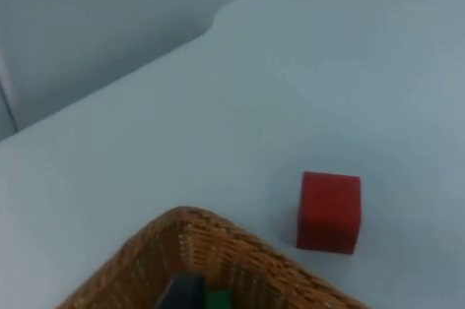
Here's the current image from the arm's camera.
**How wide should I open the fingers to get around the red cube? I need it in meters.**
0.051 meters

